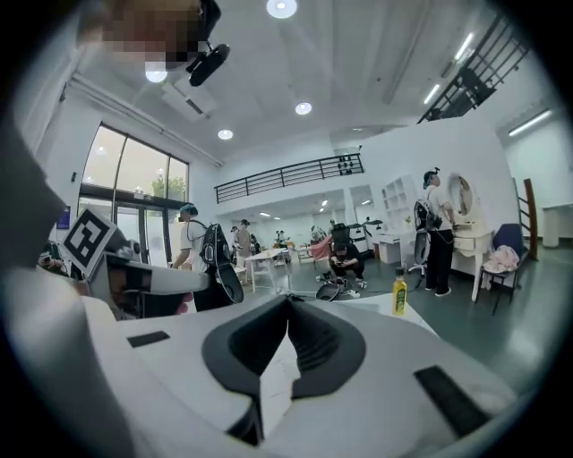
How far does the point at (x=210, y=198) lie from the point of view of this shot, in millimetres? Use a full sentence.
Seen from the camera, the point at (x=210, y=198) lies at a depth of 5097 millimetres.
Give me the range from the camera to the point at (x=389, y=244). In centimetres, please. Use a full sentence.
The camera is separated from the point at (x=389, y=244) by 259.9 centimetres.
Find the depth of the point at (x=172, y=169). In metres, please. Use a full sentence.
Along the camera's viewing axis, the point at (x=172, y=169) is 3.786 metres out.
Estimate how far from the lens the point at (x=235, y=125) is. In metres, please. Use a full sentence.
The point at (x=235, y=125) appears at a camera distance of 3.839 metres.
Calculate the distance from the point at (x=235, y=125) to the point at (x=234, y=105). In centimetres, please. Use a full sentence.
The direct distance between the point at (x=235, y=125) and the point at (x=234, y=105) works out to 77.3 centimetres.
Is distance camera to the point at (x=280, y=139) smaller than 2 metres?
no
